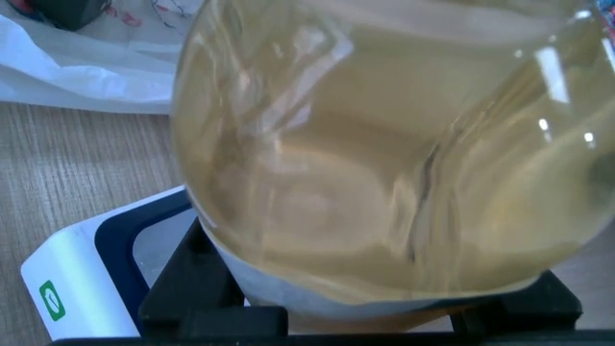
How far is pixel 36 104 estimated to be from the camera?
186 mm

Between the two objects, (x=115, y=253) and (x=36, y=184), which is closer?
(x=115, y=253)

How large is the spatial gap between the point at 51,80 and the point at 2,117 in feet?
0.143

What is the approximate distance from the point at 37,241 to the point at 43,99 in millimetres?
83

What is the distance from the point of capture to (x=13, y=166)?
175 mm

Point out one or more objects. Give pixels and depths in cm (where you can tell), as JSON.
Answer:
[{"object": "jar", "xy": [384, 163]}, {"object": "scanner", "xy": [96, 269], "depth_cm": 13.3}]

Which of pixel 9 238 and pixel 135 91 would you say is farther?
pixel 135 91

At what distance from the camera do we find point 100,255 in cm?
13.5

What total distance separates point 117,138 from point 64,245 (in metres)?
0.115

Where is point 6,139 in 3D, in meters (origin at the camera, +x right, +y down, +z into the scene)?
(-0.174, -0.018, 0.178)

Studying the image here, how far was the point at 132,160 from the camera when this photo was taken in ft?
0.747

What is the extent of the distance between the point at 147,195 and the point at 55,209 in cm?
5.4

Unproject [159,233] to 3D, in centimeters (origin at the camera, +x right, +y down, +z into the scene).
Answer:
(-7.6, 3.1, 15.7)

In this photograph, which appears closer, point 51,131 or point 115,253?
point 115,253

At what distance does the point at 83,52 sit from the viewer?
0.230m

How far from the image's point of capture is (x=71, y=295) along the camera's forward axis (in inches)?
5.27

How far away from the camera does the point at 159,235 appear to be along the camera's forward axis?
157mm

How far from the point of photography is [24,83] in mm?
172
